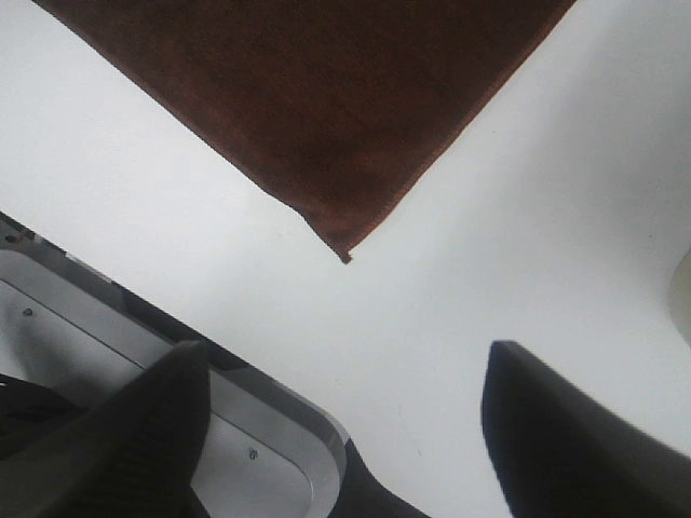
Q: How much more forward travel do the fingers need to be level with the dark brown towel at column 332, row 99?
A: Roughly 20.1 centimetres
